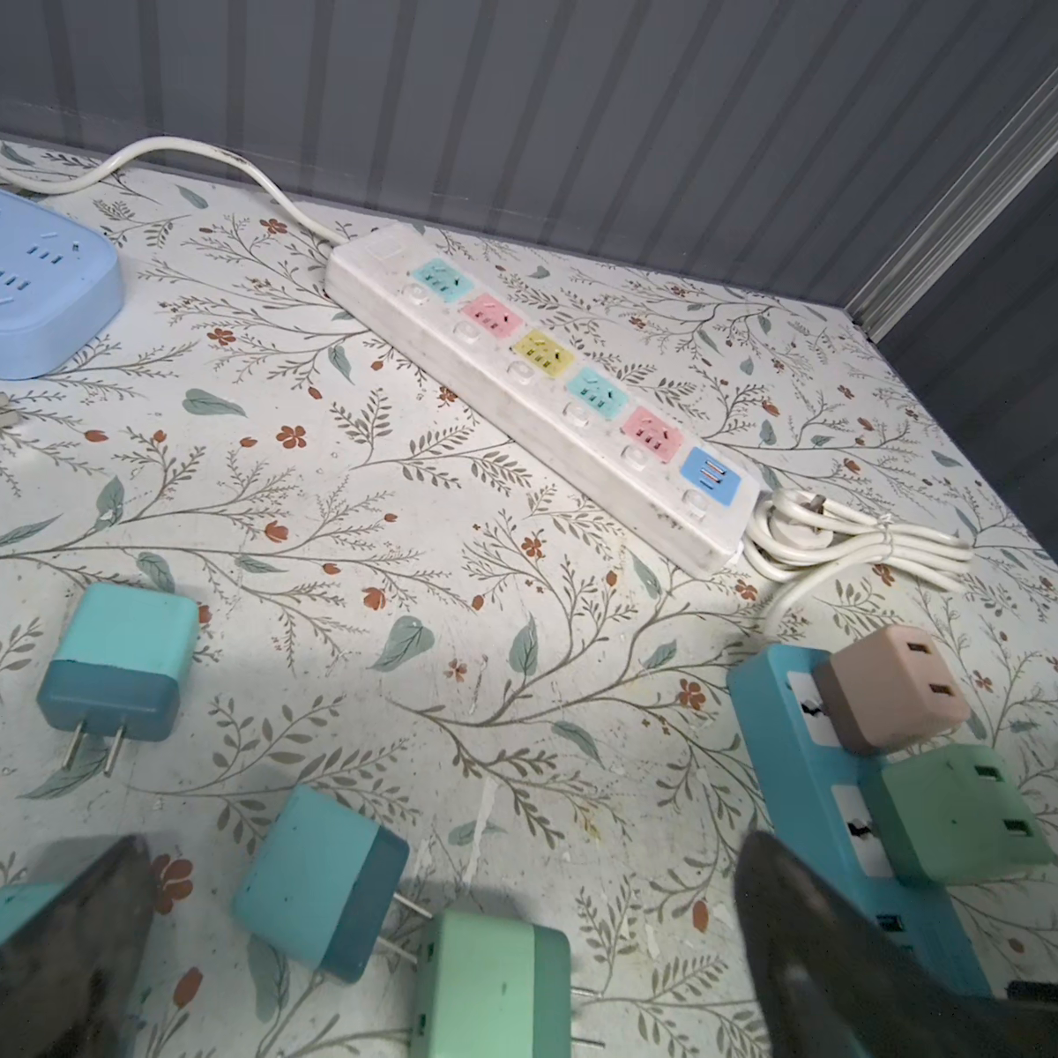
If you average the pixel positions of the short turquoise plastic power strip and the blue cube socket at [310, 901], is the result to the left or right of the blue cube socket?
Right
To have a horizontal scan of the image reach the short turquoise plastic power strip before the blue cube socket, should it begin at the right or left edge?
Right
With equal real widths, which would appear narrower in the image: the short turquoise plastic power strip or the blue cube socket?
The short turquoise plastic power strip
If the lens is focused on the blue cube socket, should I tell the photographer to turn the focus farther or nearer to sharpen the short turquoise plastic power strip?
Farther
